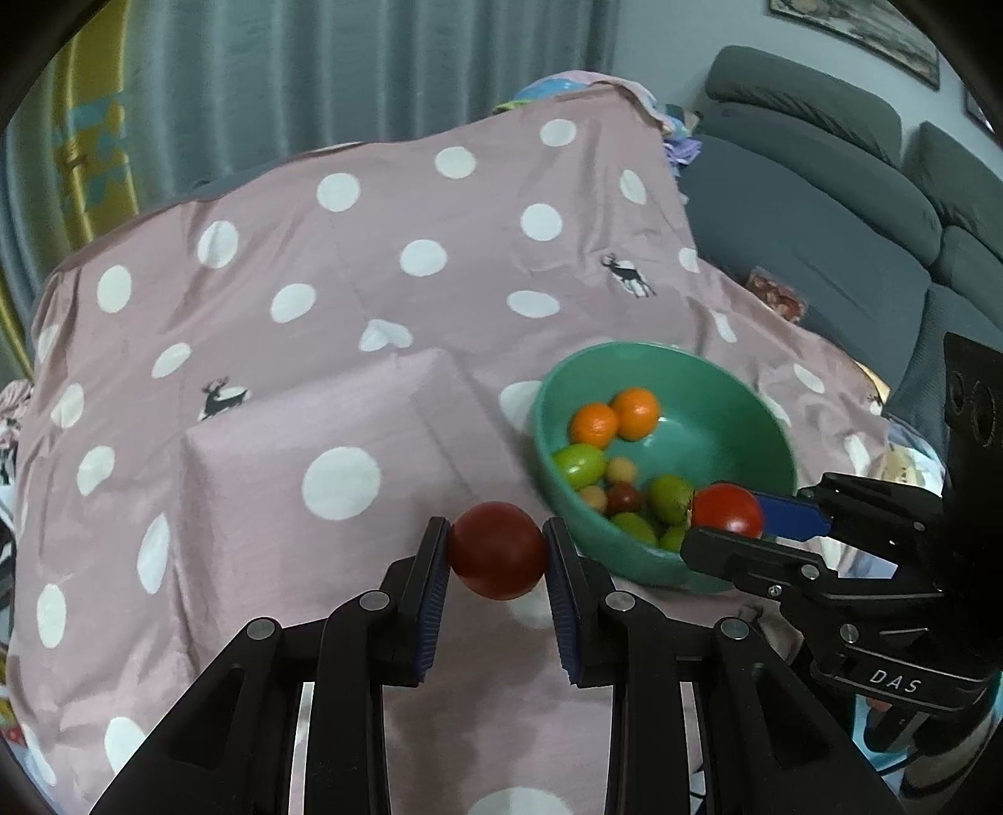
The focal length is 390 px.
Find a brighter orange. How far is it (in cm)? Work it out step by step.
Location: (635, 405)
Endpoints: (629, 388), (643, 436)
Apparent size = √((643 − 629)² + (436 − 388)²) = 50 px
True size ≈ 4.4 cm
Depth = focal length × true size ÷ apparent size = 390 × 4.4 ÷ 50 = 34.3 cm
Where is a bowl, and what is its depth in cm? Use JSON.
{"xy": [715, 431], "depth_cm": 31.7}
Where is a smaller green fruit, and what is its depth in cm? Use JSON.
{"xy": [674, 536], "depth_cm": 24.3}
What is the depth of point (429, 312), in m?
0.462
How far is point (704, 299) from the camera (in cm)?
59.1
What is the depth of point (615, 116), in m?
0.507
